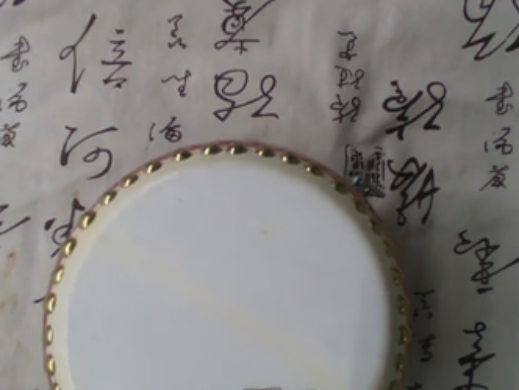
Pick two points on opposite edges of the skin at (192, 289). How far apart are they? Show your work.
True size ≈ 15.4 cm
Edge pixels: (45, 305), (397, 268)
Size in the image = √((397 - 45)² + (305 - 268)²) = 354 px
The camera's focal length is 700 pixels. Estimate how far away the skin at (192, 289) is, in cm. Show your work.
Depth = focal length × true size / size in the image = 700 × 15.4 / 354 = 30.5 cm
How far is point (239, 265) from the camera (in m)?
0.302
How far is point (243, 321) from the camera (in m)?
0.299
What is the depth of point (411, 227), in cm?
41.7
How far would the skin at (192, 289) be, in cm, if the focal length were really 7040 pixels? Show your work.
Depth = focal length × true size / size in the image = 7040 × 15.4 / 354 = 306.3 cm
